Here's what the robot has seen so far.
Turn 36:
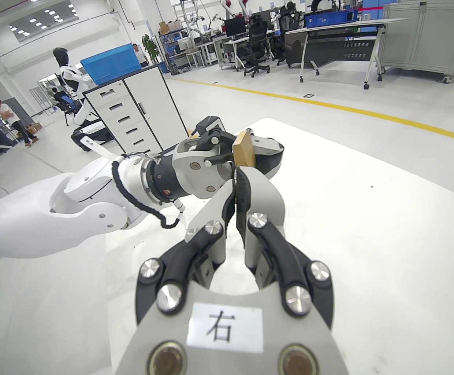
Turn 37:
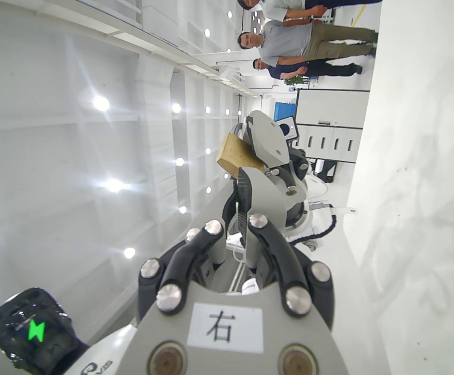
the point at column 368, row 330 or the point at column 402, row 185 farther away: the point at column 368, row 330
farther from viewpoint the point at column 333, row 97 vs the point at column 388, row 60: the point at column 333, row 97
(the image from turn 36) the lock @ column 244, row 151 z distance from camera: 16 centimetres
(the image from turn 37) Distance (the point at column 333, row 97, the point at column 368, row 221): 172 centimetres
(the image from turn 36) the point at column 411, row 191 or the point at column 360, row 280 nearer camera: the point at column 360, row 280
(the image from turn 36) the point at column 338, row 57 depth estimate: 222 centimetres
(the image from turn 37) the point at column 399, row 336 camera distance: 22 centimetres
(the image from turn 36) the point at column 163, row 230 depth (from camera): 39 centimetres
